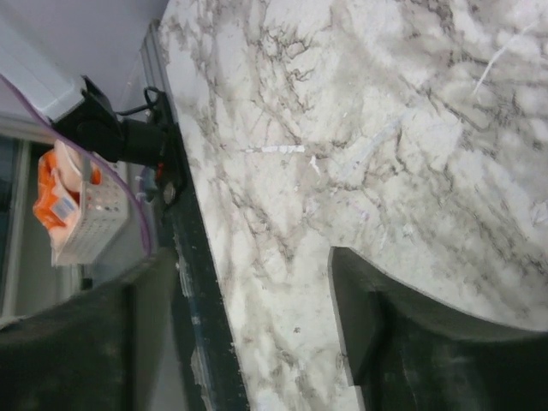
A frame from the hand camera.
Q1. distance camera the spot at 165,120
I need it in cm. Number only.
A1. 55.5

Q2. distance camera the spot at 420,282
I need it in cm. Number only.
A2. 21.2

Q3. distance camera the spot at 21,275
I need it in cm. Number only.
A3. 192.8

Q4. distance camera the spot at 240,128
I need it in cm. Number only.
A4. 39.0

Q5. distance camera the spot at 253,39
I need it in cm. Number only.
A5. 38.7

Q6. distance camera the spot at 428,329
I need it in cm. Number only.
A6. 6.6

